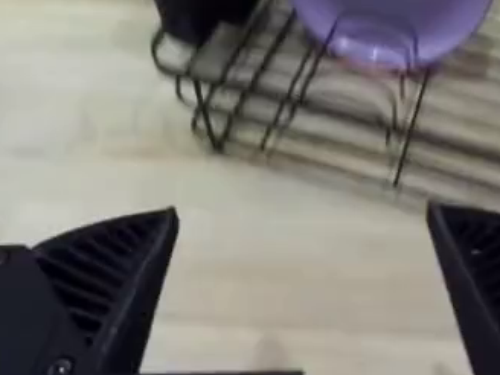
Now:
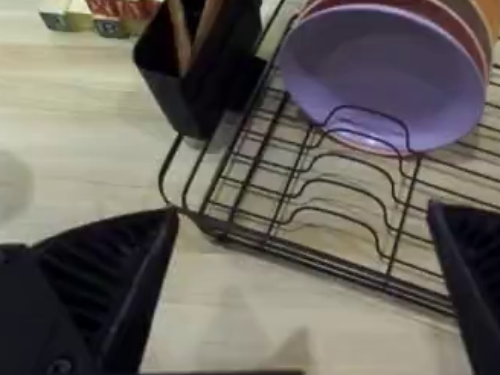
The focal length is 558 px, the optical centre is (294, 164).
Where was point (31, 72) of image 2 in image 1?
[26, 6]
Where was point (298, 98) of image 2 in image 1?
[300, 11]
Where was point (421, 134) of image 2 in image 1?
[430, 38]
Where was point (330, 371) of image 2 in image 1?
[334, 271]
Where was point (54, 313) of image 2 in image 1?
on the gripper
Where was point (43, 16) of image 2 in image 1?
out of view
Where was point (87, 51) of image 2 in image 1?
out of view
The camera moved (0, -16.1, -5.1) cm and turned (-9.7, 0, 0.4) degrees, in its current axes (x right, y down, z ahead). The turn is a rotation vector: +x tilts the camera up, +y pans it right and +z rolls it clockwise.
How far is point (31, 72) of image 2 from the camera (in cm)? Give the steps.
In image 1: (26, 6)
Lens distortion: small
Without the rotation = (26, 6) rotated by (9.7, 0, -0.4) degrees = (7, -100)
Shift in y = -100 − 72 = -172 px
Pixels from centre = -100 − 164 = -264 px
Depth = (focal length × move down − pixels from centre × move ahead) ÷ shift = (558 × (-16.1) − (-264) × (-5.1)) ÷ (-172) = (-8983.8 − 1346.4) ÷ (-172) = -10330.2 ÷ (-172) = 60.1 cm
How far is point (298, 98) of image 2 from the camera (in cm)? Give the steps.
In image 1: (300, 11)
Lens distortion: small
Without the rotation = (300, 11) rotated by (9.7, 0, -0.4) degrees = (299, -97)
Shift in y = -97 − 98 = -195 px
Pixels from centre = -97 − 164 = -261 px
Depth = (focal length × move down − pixels from centre × move ahead) ÷ shift = (558 × (-16.1) − (-261) × (-5.1)) ÷ (-195) = (-8983.8 − 1331.1) ÷ (-195) = -10314.9 ÷ (-195) = 52.9 cm
